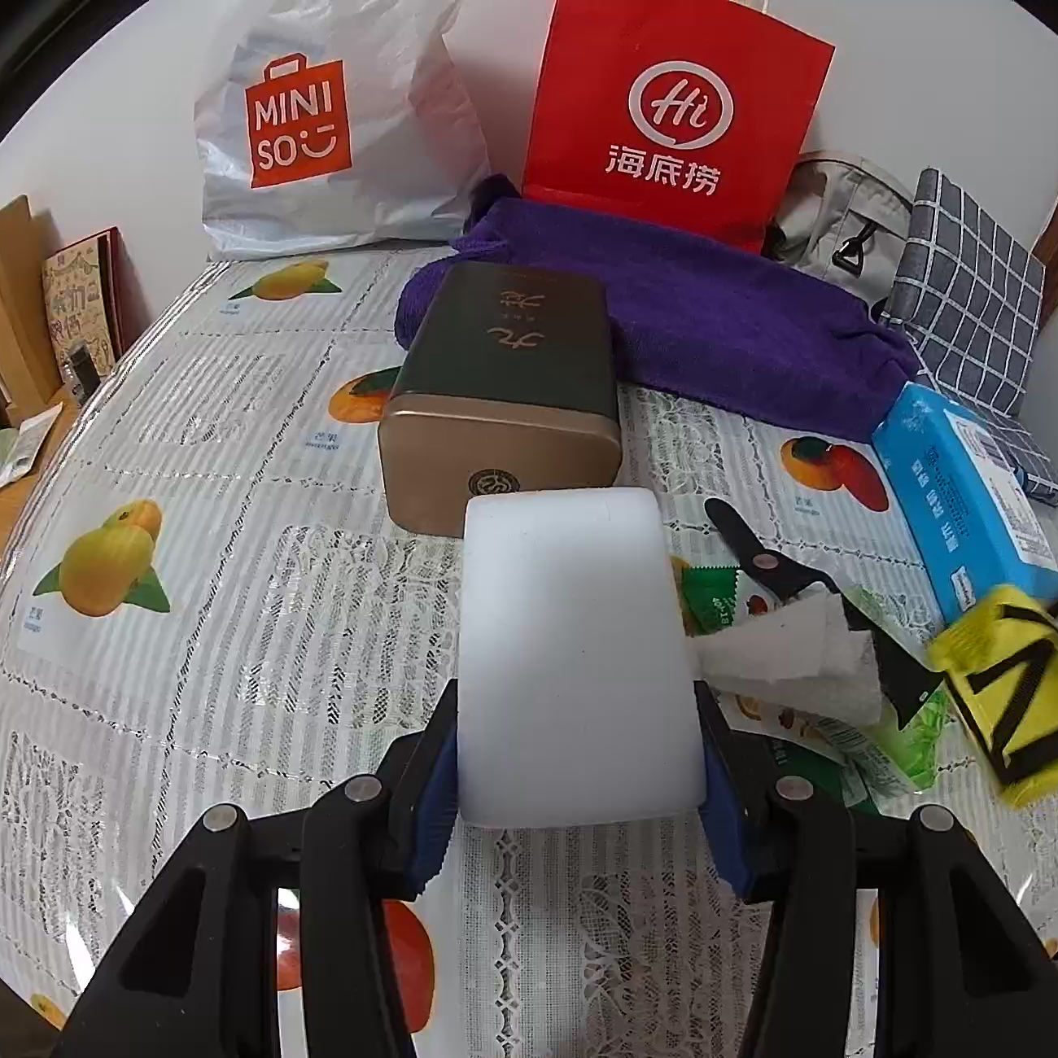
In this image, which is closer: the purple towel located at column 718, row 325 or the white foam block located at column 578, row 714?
white foam block
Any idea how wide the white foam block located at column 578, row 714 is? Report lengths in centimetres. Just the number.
4.9
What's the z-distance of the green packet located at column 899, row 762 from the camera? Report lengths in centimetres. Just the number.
14.1
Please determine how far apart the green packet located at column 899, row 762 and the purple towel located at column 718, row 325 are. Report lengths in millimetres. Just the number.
310
